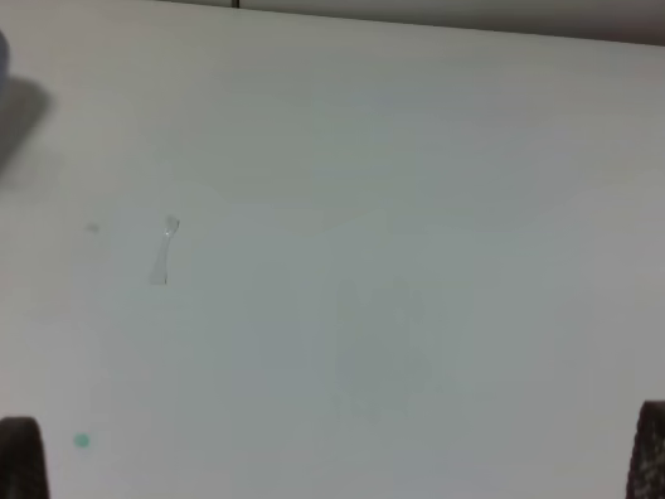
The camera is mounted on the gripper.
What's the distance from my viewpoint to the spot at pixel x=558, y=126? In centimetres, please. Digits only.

60.1

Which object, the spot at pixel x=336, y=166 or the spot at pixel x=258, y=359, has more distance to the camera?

spot at pixel x=336, y=166

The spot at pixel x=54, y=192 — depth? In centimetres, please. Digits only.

49.3

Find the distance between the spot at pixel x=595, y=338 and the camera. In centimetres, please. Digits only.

46.0

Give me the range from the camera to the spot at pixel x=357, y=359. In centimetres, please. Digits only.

43.8

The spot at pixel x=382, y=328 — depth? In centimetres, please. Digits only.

45.4

